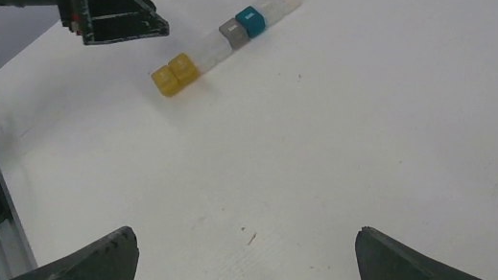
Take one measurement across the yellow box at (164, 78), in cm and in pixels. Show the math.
True size ~ 4.2 cm
Edges: (158, 69), (175, 94)
Size in pixels = sqrt((175 - 158)**2 + (94 - 69)**2) = 30 px
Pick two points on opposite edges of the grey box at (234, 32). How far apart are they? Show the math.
True size ~ 3.8 cm
Edges: (227, 22), (243, 45)
Size in pixels = sqrt((243 - 227)**2 + (45 - 22)**2) = 28 px
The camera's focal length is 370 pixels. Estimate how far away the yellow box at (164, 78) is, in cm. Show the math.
Distance from the camera = focal length * true size / size in pixels = 370 * 4.2 / 30 = 51.8 cm
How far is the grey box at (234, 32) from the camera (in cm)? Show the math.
Distance from the camera = focal length * true size / size in pixels = 370 * 3.8 / 28 = 50.2 cm
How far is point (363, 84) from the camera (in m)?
0.438
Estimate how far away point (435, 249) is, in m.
0.340
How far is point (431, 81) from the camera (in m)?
0.414
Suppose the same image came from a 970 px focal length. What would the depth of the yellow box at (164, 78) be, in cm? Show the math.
Distance from the camera = focal length * true size / size in pixels = 970 * 4.2 / 30 = 135.8 cm
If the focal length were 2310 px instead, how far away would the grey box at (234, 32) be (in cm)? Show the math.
Distance from the camera = focal length * true size / size in pixels = 2310 * 3.8 / 28 = 313.5 cm
